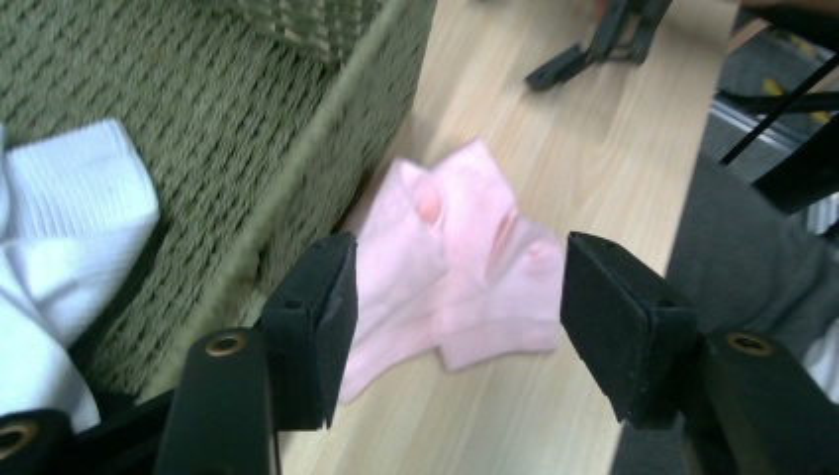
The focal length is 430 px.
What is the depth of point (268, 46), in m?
0.261
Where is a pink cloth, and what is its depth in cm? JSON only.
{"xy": [462, 264], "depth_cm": 25.1}
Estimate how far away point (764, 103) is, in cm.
121.1
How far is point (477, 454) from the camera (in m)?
0.224
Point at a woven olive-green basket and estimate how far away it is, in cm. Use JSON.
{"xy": [260, 123], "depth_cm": 24.7}
